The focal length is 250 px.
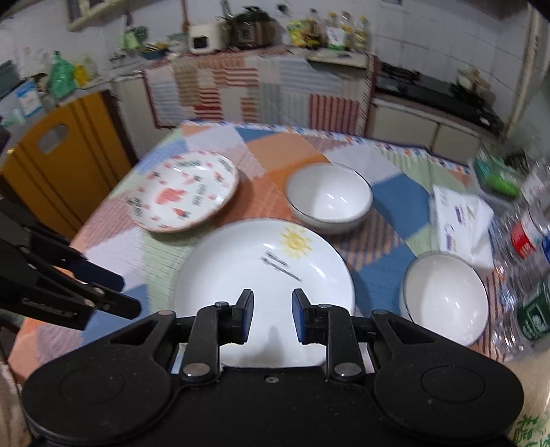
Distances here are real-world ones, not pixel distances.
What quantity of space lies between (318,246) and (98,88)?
2171 mm

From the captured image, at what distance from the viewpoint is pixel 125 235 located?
396 millimetres

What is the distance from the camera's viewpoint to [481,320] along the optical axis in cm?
20.6

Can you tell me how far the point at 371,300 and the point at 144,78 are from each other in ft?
5.795

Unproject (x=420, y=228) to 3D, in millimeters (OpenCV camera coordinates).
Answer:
(239, -14, 361)

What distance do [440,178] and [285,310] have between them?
1.374 feet

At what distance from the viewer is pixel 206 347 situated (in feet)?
0.220

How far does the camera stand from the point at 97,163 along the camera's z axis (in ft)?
1.905

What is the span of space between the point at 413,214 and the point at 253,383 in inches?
16.19

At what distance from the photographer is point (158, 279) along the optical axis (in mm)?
340

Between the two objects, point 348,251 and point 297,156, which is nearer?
point 348,251

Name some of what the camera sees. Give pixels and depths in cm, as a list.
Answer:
- yellow chair (58, 165): 47.7 cm
- sun plate (263, 292): 29.1 cm
- pink rabbit-pattern plate (187, 196): 43.2 cm

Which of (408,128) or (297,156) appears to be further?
(408,128)

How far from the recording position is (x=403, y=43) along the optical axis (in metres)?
1.019

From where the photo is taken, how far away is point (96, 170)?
0.585 metres

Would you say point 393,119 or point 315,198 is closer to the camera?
point 315,198

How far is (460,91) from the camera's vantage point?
0.923 m

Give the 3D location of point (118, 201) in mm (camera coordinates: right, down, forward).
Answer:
(-313, -75, 457)
